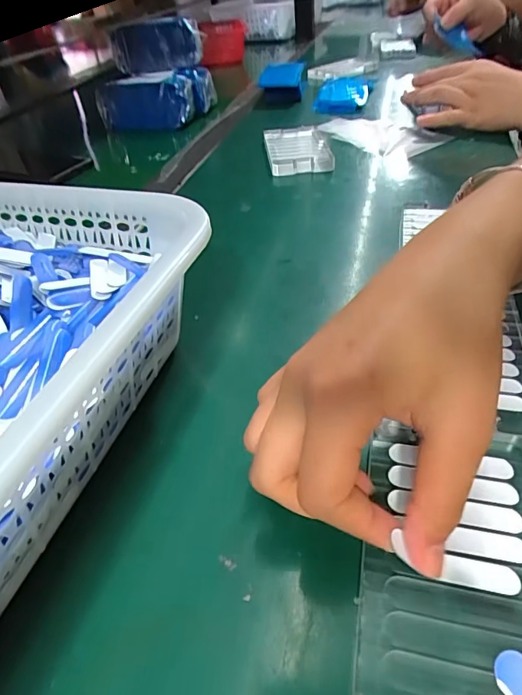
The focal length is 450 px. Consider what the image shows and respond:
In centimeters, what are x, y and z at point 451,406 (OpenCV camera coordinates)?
(6.5, 2.0, 15.2)

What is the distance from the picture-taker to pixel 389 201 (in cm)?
41.9

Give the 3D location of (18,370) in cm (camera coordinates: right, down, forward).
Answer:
(-11.0, 1.0, 20.4)

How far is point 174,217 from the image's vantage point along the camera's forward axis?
25.7cm

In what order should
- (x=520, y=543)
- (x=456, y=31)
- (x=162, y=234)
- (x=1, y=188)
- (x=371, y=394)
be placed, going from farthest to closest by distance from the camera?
1. (x=456, y=31)
2. (x=1, y=188)
3. (x=162, y=234)
4. (x=520, y=543)
5. (x=371, y=394)

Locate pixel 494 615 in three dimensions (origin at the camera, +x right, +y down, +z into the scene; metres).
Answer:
(0.081, 0.093, 0.156)

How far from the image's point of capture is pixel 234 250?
37.1 cm

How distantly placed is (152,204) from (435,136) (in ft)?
1.366

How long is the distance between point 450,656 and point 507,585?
0.034m

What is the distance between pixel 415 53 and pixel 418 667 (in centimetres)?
99.9

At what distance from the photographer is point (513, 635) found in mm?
151

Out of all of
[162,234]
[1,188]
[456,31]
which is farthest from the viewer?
[456,31]

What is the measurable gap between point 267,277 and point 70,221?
0.141 m

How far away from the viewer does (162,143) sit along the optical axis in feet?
2.136

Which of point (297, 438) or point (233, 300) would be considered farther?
point (233, 300)

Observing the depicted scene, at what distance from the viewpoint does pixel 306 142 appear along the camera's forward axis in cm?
52.0

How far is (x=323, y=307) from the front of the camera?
12.44 inches

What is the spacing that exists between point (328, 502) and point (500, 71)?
58.5 cm

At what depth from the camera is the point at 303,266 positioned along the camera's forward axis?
1.153 feet

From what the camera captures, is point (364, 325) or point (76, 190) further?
point (76, 190)

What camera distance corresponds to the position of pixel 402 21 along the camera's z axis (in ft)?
3.411
